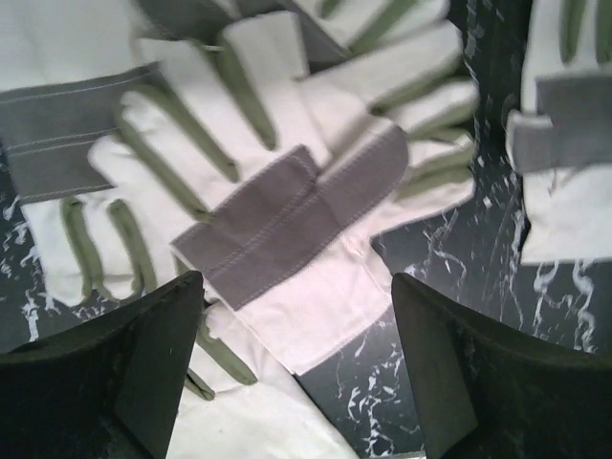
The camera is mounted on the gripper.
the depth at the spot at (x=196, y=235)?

The camera is 264 mm from the spot at (x=196, y=235).

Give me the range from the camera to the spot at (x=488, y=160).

Roughly 314 mm from the viewpoint.

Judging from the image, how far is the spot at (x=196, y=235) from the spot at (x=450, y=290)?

228 mm or so.

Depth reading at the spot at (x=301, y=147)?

The camera is 274 mm from the spot at (x=301, y=147).

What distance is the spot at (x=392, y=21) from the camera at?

Roughly 269 mm from the viewpoint.

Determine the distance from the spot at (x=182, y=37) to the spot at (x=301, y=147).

Somewhere around 108 mm.

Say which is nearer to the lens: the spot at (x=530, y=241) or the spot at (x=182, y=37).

The spot at (x=182, y=37) is nearer the lens.

